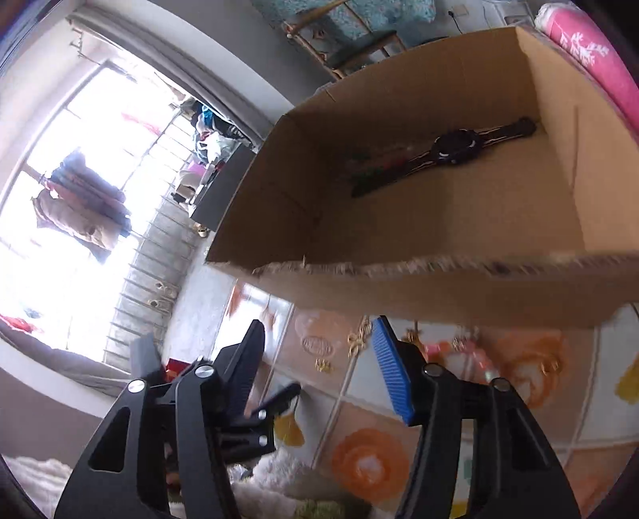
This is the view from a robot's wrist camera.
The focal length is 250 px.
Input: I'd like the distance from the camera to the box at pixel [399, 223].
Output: 25.3 cm
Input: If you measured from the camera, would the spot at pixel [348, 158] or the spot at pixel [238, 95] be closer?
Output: the spot at pixel [348, 158]
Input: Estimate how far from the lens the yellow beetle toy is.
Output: yellow beetle toy not found
